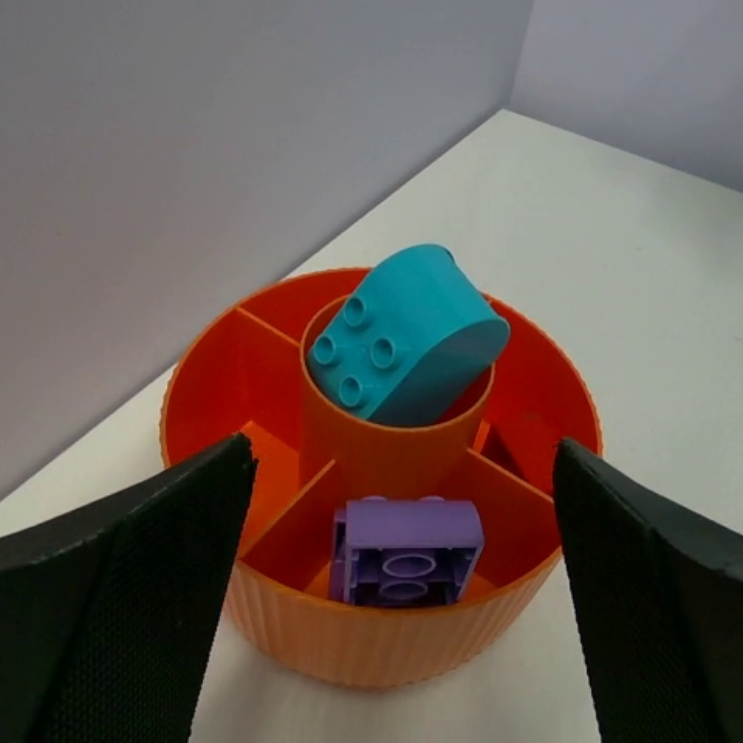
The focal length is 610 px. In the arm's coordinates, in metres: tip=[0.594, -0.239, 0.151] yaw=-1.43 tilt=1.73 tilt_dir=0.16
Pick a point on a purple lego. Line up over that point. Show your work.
Purple lego: pixel (403, 553)
Going straight down, the gripper lands at: (361, 667)
Error right in the picture: about 0.003 m
Error up in the picture: about -0.020 m (measured parallel to the ground, though from here the point appears above the landing spot)
Picture right, in the arm's axes = (cos(yaw), sin(yaw)) = (cos(-1.43), sin(-1.43)) = (0.140, -0.990)
Picture up, in the arm's axes = (-sin(yaw), cos(yaw)) = (0.990, 0.140)
Move = error right * picture right + error up * picture up = 0.003 * (0.140, -0.990) + (-0.020) * (0.990, 0.140) = (-0.019, -0.006) m
Target = tip + move = (0.594, -0.239) + (-0.019, -0.006) = (0.575, -0.245) m
Distance to move = sqrt((-0.019)^2 + (-0.006)^2) = 0.01992 m
Lined up already (within 0.02 m)? 0.01992 < 0.02, so yes
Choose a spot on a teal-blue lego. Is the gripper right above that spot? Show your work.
Teal-blue lego: pixel (417, 333)
Going straight down, the gripper lands at: (361, 667)
Error right in the picture: about 0.002 m
Error up in the picture: about 0.029 m
Picture right, in the arm's axes = (cos(yaw), sin(yaw)) = (cos(-1.43), sin(-1.43)) = (0.140, -0.990)
Picture up, in the arm's axes = (-sin(yaw), cos(yaw)) = (0.990, 0.140)
Move = error right * picture right + error up * picture up = 0.002 * (0.140, -0.990) + 0.029 * (0.990, 0.140) = (0.029, 0.002) m
Target = tip + move = (0.594, -0.239) + (0.029, 0.002) = (0.623, -0.237) m
Distance to move = sqrt(0.029^2 + 0.002^2) = 0.029 m
Lined up (within 0.02 m)? 0.029 >= 0.02, so no
